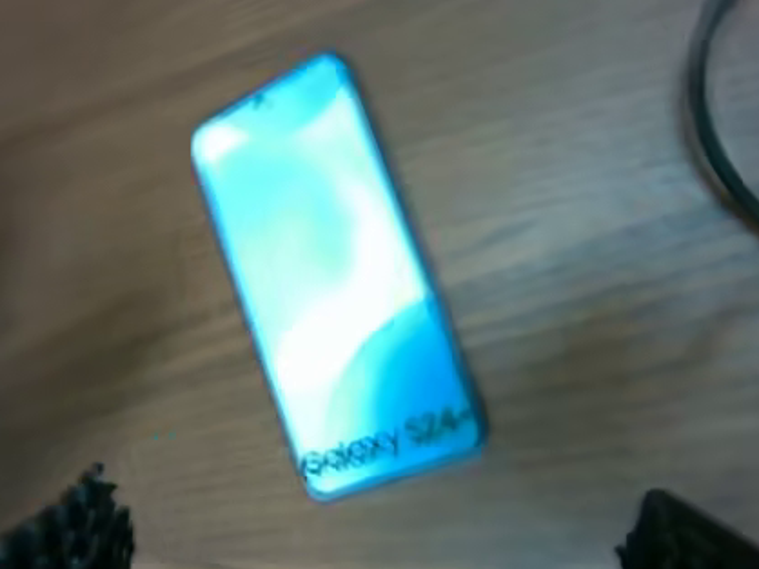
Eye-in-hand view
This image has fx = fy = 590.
**What's the remaining forward stroke to the phone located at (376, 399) (centimeters)?**
About 11.0 cm.

**how much do we shift the wrist sideways to center the fingers on the phone
I need it in centimeters.**
Left 0.5 cm.

